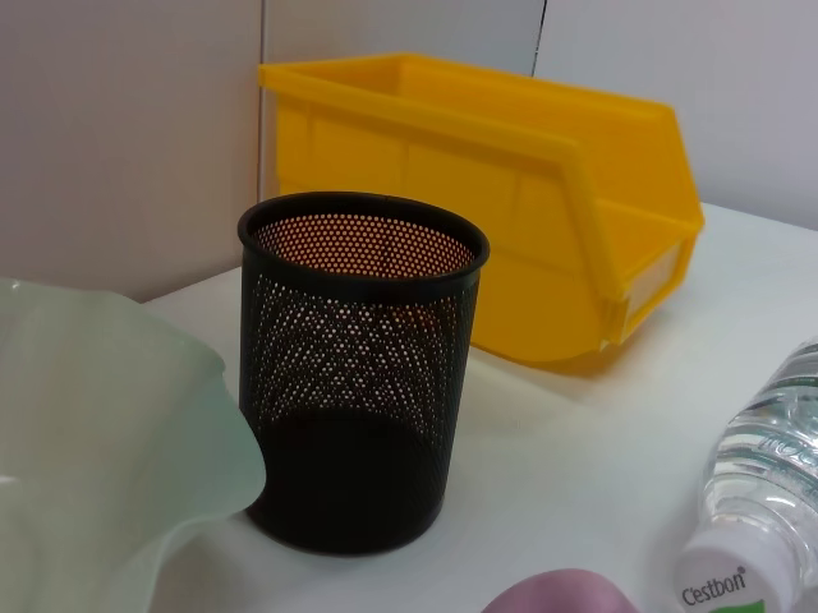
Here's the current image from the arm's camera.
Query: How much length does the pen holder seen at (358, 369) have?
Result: 13.0 cm
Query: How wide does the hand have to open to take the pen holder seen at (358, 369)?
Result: 7.6 cm
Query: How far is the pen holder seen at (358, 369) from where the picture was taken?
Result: 23.9 cm
